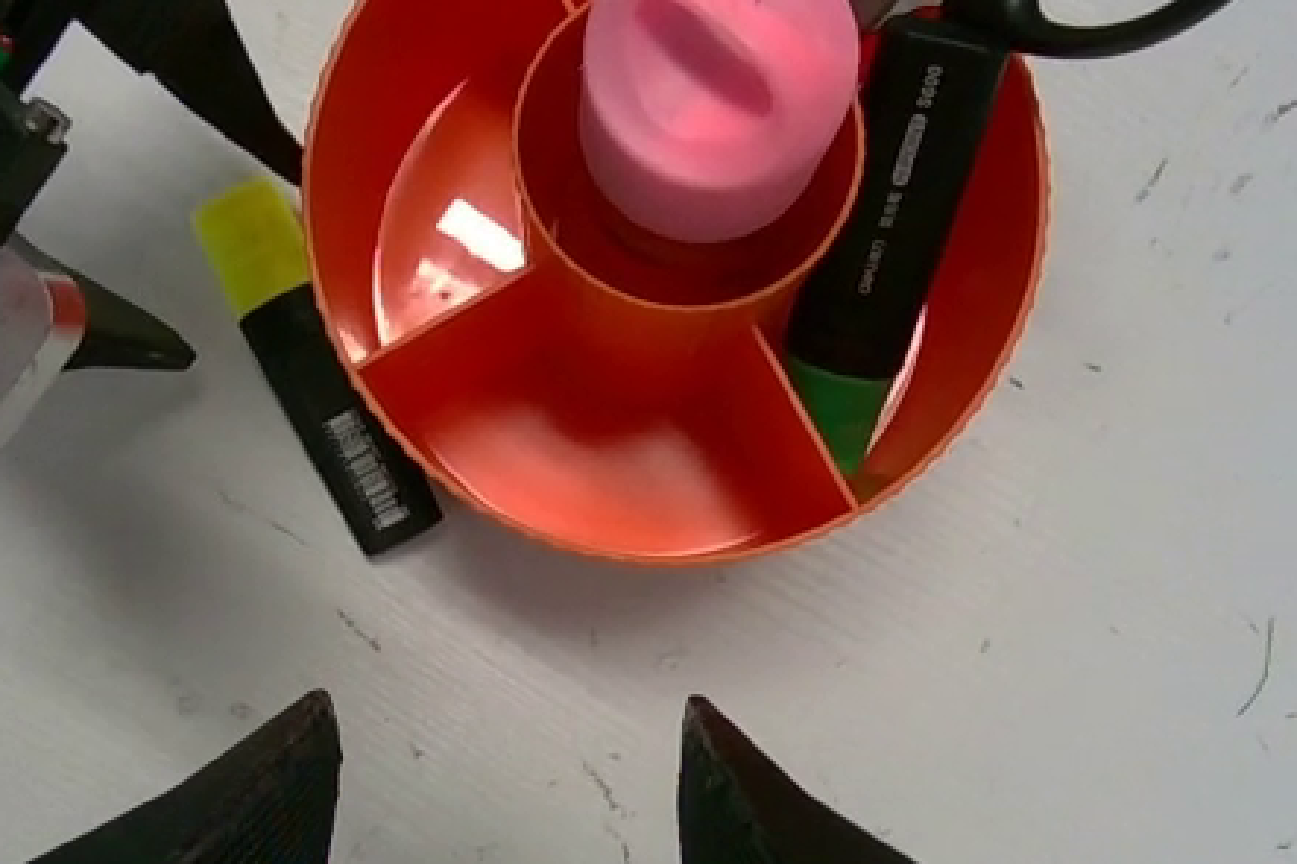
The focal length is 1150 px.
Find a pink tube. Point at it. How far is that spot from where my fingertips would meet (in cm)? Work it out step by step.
Where the fingertips would meet: pixel (505, 719), depth ≈ 14.9 cm
Pink tube: pixel (715, 71), depth ≈ 16.7 cm
Ahead = object depth − fingertip depth = 16.7 − 14.9 = 1.8 cm
Right of the fingertips ≈ 3.0 cm
Down from the fingertips ≈ -9.2 cm
Straight-line distance = √(ahead² + right² + down²) = √(1.8² + 3.0² + (-9.2)²) = 9.8 cm
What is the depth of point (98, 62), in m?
0.325
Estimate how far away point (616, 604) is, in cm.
32.3
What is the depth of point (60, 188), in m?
0.326
